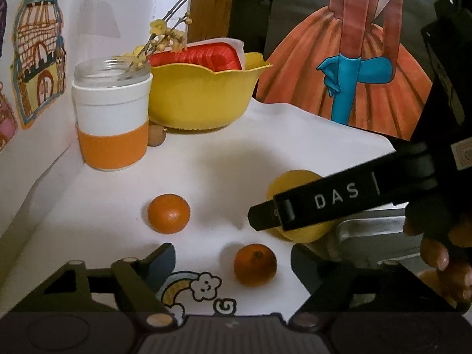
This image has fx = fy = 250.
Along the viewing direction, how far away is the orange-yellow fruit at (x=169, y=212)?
It's roughly 17.9 cm from the lens.
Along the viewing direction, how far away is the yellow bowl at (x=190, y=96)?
It's roughly 26.5 cm from the lens.
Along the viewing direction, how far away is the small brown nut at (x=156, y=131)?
It's roughly 28.0 cm from the lens.
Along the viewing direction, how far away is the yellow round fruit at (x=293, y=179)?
It's roughly 18.8 cm from the lens.
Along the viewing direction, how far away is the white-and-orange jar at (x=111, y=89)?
It's roughly 18.5 cm from the lens.
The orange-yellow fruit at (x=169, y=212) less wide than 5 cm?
Yep.
